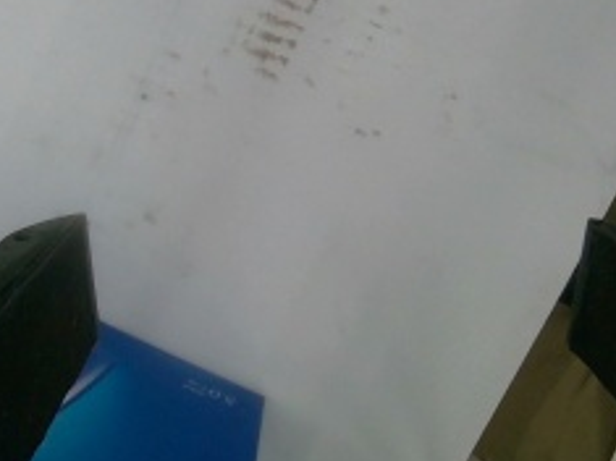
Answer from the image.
Query: What's the camera's distance to the surface at 342,425? Roughly is fine.
Result: Depth: 15 inches.
Query: Is the surface at 378,108 less than 20 inches out from the lens? Return a boolean.
Result: True
Query: Give me the depth of the surface at 546,213. Roughly is fine.
Result: 15 inches.
Query: In this picture, how far from the camera is the surface at 415,103? Roughly is fine.
Result: Around 14 inches.
Query: the depth at the surface at 373,58? Roughly is fine.
Result: The camera is 14 inches from the surface at 373,58.
Query: distance camera the surface at 158,352
Roughly is fine.
Result: The depth is 14 inches.
Query: Is distance camera to the surface at 302,336 smaller than 31 inches? Return a boolean.
Result: True
